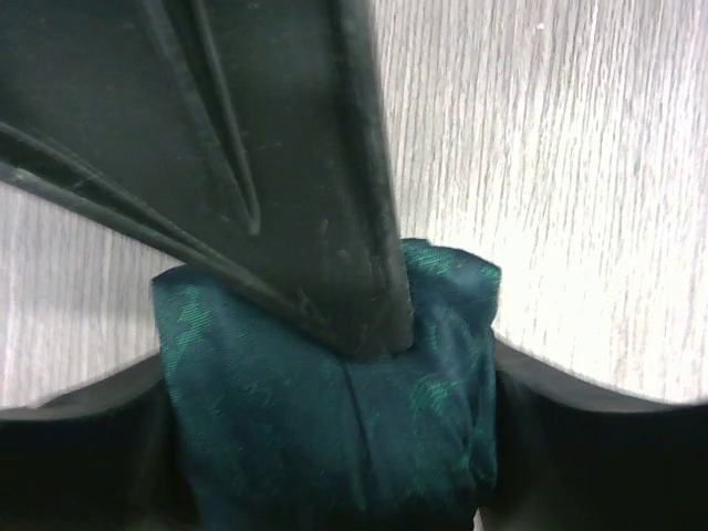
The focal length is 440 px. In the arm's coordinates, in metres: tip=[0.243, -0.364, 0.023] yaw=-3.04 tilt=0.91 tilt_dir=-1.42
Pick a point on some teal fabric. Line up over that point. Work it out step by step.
Teal fabric: at (303, 437)
Going straight down, the gripper lands at: (345, 321)
Gap right in the image ≈ -0.003 m
Gap up in the image ≈ -0.016 m
Image right, in the arm's axes = (cos(yaw), sin(yaw)) = (cos(-3.04), sin(-3.04)) = (-0.995, -0.101)
Image up, in the arm's axes = (-sin(yaw), cos(yaw)) = (0.101, -0.995)
Move = gap right × image right + gap up × image up = -0.003 × (-0.995, -0.101) + (-0.016) × (0.101, -0.995) = (0.001, 0.016) m
Goal = tip + move = (0.243, -0.364) + (0.001, 0.016) = (0.244, -0.348) m
Length of the move = √(0.001² + 0.016²) = 0.016 m
Lined up to begin with (within 0.02 m)? 0.016 < 0.02, so yes
